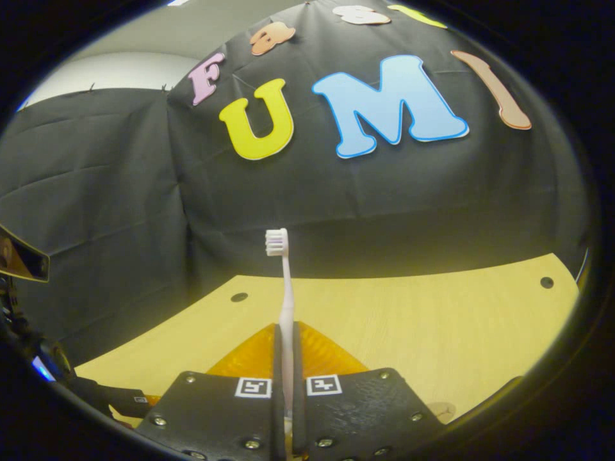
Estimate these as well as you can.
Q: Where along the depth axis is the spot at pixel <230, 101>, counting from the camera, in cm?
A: It's roughly 62.9 cm from the lens.
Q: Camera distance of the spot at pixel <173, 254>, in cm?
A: It's roughly 83.5 cm from the lens.
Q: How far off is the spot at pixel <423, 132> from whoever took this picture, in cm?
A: It's roughly 38.1 cm from the lens.
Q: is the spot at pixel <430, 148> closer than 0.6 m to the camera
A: yes
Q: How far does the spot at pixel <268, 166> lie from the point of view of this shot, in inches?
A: Its depth is about 26.4 in.
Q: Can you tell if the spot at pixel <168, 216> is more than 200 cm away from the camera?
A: no
